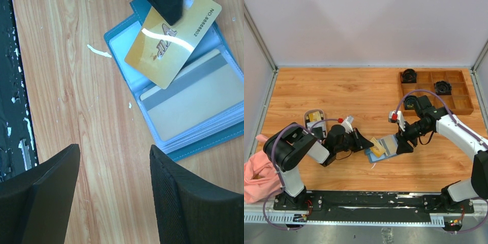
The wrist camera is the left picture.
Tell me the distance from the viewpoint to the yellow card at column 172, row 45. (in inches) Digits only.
8.1

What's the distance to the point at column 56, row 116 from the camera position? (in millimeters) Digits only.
276

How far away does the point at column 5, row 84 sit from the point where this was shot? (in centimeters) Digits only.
29.7

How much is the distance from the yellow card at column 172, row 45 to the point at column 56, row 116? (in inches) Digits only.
6.4

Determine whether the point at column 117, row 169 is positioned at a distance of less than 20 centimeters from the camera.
no

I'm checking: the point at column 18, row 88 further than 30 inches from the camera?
no

